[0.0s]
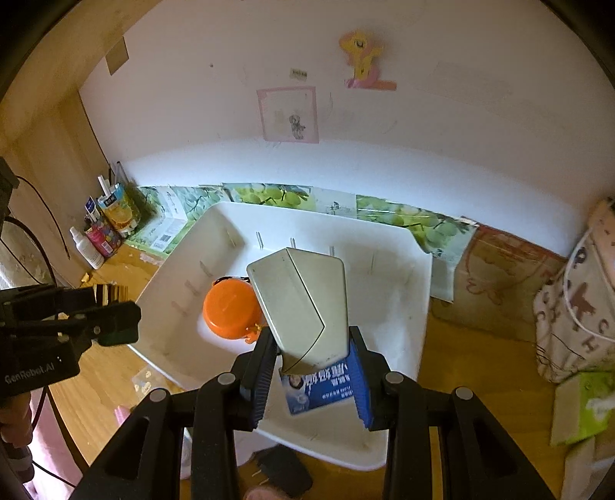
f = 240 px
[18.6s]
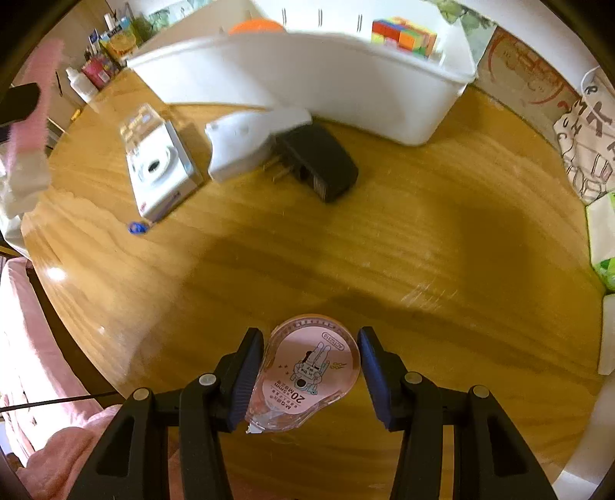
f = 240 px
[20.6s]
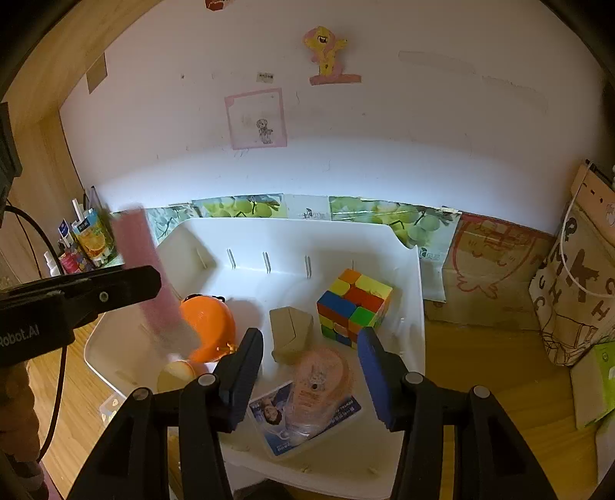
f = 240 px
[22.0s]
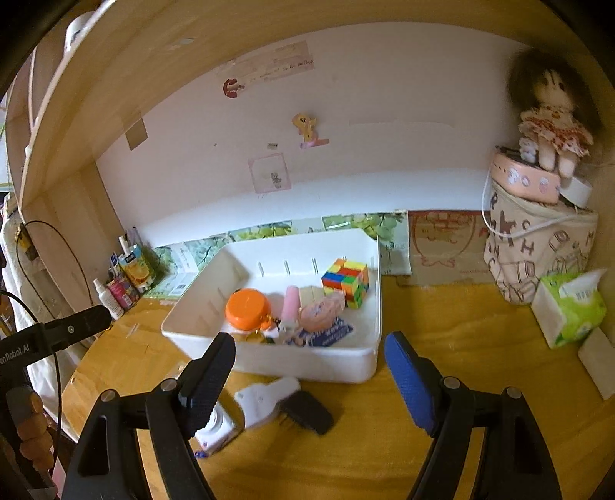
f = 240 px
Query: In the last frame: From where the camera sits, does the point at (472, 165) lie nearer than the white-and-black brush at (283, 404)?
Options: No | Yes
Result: No
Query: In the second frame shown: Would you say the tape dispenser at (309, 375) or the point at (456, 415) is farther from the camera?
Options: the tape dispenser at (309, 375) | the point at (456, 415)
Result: the tape dispenser at (309, 375)
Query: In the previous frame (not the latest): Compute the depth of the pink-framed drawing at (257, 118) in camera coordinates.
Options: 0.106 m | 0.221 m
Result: 0.221 m
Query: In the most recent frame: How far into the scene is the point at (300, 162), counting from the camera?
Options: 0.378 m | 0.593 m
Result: 0.378 m
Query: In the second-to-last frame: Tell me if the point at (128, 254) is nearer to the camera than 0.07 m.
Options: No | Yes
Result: No
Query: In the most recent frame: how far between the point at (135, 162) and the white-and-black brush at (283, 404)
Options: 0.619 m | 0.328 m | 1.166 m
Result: 0.619 m
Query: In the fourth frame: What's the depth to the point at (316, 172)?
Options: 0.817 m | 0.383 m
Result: 0.383 m
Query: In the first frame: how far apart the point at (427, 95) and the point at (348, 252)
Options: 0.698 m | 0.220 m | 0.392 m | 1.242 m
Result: 0.220 m
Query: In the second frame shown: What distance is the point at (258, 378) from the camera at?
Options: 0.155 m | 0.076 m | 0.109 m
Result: 0.109 m
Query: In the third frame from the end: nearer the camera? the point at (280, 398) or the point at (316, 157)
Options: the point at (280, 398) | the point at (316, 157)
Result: the point at (280, 398)
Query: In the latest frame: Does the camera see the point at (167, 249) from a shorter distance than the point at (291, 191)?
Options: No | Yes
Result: No
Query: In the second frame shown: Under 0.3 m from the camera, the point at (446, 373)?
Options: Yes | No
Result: Yes
